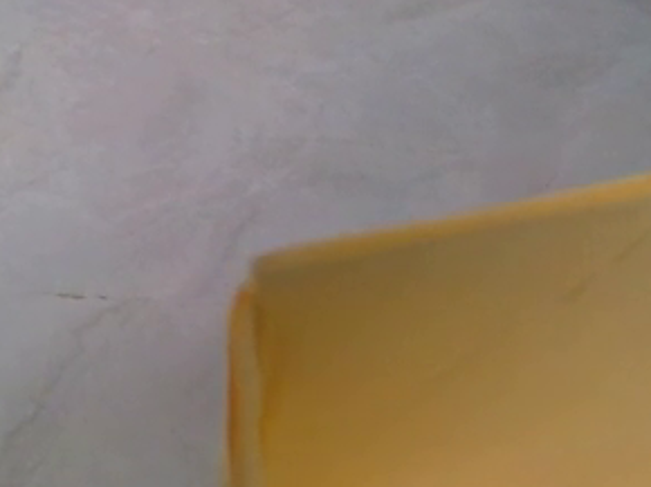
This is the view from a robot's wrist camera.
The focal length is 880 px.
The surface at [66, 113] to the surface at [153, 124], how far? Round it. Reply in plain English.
It comes to 4 centimeters.

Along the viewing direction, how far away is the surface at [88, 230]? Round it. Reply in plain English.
30 centimeters or so.

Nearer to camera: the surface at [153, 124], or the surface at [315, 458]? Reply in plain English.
Going with the surface at [315, 458].

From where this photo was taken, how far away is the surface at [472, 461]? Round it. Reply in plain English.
Roughly 11 centimeters from the viewpoint.

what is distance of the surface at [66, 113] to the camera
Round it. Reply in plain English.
It's 34 centimeters away.

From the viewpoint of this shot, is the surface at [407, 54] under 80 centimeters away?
Yes

